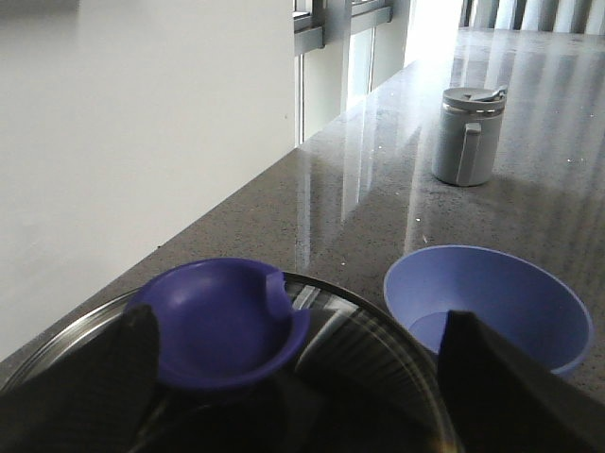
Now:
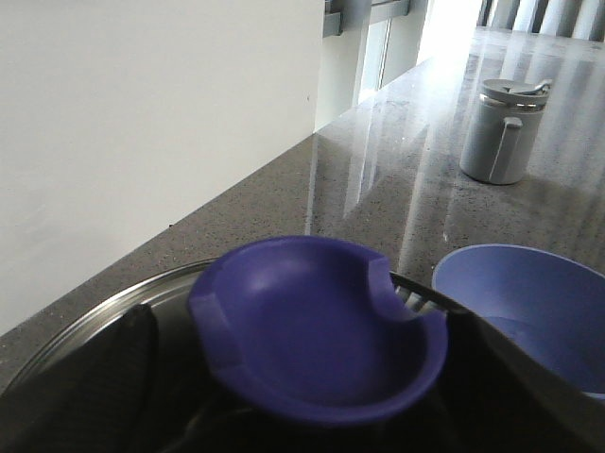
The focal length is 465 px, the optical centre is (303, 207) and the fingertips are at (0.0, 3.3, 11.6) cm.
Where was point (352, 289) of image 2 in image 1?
[253, 297]
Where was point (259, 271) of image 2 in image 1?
[181, 288]
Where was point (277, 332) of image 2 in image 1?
[188, 334]
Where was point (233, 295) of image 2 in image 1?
[159, 309]
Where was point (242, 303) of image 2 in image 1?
[166, 314]
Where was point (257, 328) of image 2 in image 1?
[173, 333]
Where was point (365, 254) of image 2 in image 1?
[264, 269]
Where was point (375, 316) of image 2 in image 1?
[268, 316]
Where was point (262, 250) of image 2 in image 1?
[184, 272]
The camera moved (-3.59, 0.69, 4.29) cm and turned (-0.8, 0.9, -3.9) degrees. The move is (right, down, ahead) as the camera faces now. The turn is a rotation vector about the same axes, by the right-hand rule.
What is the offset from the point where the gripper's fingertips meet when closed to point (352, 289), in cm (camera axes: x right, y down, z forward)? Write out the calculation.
In image 1: (253, 297)
Lens distortion: small
With the camera's turn undone = (253, 297) rotated by (0.8, -0.9, 3.9) degrees = (240, 287)
Parallax in x = 240 - 352 = -112 px
Pixels from centre = 240 - 303 = -63 px
Depth = (focal length * move right - pixels from centre * move ahead) / parallax = (465 * (-3.59) - (-63) * 4.29) / (-112) = (-1669.35 - (-270.27)) / (-112) = -1399.08 / (-112) = 12.5 cm
Right of the camera = (x - centre x) * depth / focal length = (352 - 303) * 12.5 / 465 = 1.3 cm
Down from the camera = (y - centre y) * depth / focal length = (289 - 207) * 12.5 / 465 = 2.2 cm
From the fingertips = (right, down, depth) - fingertips = (1.3, 2.2, 12.5) - (0.0, 3.3, 11.6) = (1.3, -1.1, 0.9) cm
Between the fingers? maybe
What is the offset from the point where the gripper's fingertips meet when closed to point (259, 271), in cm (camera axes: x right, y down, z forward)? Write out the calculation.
In image 1: (181, 288)
Lens distortion: small
With the camera's turn undone = (181, 288) rotated by (0.8, -0.9, 3.9) degrees = (168, 273)
Parallax in x = 168 - 259 = -91 px
Pixels from centre = 168 - 303 = -135 px
Depth = (focal length * move right - pixels from centre * move ahead) / parallax = (465 * (-3.59) - (-135) * 4.29) / (-91) = (-1669.35 - (-579.15)) / (-91) = -1090.2 / (-91) = 12.0 cm
Right of the camera = (x - centre x) * depth / focal length = (259 - 303) * 12.0 / 465 = -1.1 cm
Down from the camera = (y - centre y) * depth / focal length = (271 - 207) * 12.0 / 465 = 1.7 cm
From the fingertips = (right, down, depth) - fingertips = (-1.1, 1.7, 12.0) - (0.0, 3.3, 11.6) = (-1.1, -1.6, 0.4) cm
Between the fingers? maybe
